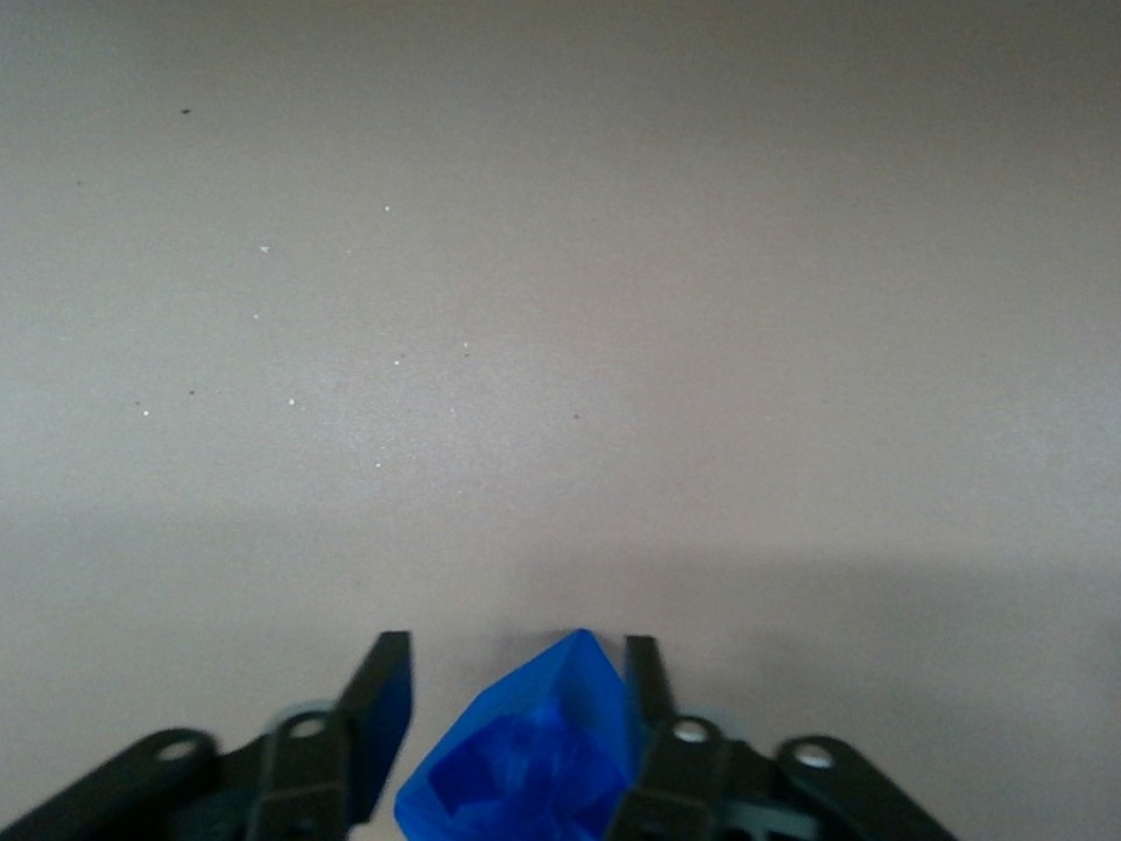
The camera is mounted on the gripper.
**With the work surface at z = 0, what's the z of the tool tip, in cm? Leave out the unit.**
8.1

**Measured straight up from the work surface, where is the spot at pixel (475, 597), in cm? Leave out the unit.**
0.0

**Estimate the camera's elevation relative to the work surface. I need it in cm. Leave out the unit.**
23.8

